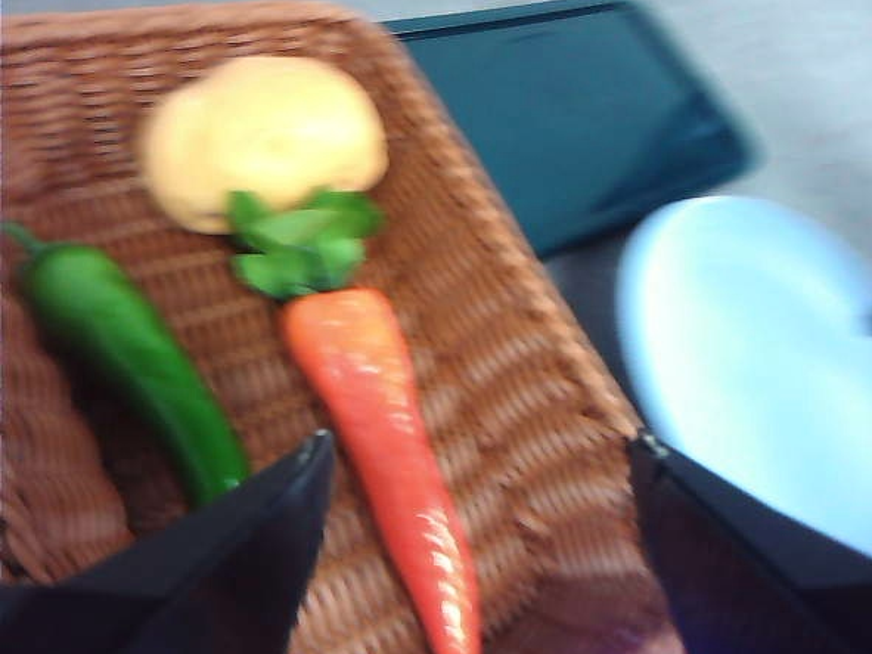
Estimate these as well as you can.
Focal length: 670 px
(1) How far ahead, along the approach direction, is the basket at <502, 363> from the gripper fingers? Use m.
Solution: About 0.134m
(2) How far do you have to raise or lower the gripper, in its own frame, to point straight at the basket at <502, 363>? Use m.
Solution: Down by 0.041m
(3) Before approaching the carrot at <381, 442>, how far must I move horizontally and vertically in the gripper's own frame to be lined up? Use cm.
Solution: Left by 3.6cm, then down by 5.2cm
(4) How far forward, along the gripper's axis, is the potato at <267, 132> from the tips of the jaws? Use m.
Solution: About 0.135m
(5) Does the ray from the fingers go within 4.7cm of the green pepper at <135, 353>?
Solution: No
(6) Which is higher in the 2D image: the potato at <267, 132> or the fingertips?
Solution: The potato at <267, 132>
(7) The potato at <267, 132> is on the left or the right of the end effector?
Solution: Left
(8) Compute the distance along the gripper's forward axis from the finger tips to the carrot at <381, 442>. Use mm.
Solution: About 91mm
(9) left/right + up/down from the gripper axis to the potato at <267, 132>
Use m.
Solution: Left by 0.077m, then up by 0.050m
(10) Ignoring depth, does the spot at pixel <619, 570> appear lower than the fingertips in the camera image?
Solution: Yes
